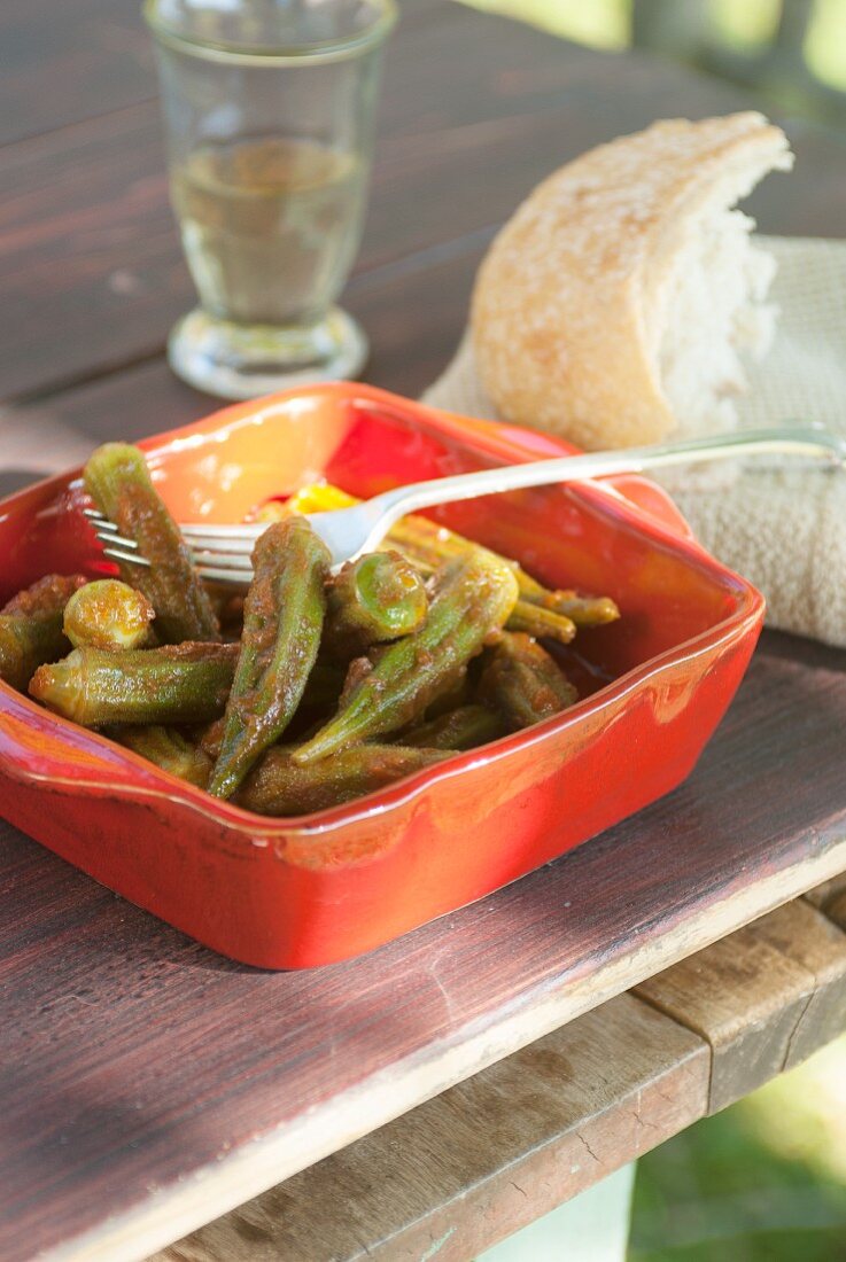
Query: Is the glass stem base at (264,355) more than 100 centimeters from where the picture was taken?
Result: no
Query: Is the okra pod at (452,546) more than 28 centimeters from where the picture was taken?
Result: yes
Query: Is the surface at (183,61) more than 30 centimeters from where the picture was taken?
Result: yes
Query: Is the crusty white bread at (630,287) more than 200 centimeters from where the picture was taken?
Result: no
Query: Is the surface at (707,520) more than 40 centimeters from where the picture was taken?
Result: yes
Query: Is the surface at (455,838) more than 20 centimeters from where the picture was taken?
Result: yes
